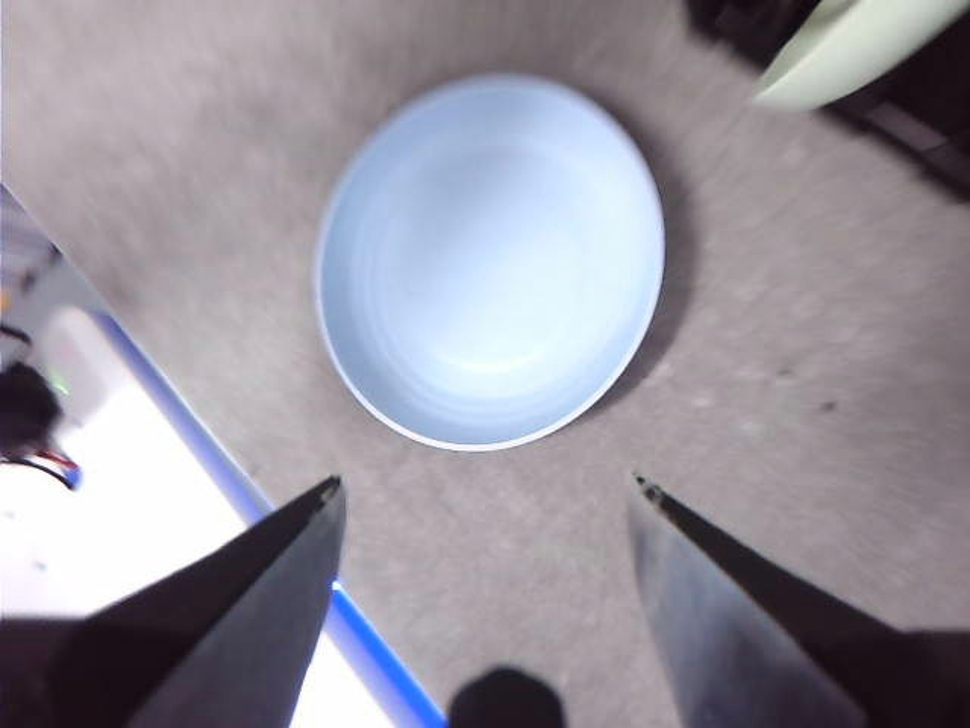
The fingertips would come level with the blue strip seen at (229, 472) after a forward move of 0.268 m.
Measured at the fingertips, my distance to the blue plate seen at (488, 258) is 0.264 m.
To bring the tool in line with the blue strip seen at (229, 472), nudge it left.
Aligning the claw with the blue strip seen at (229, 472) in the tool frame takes 0.170 m left and 0.152 m down.
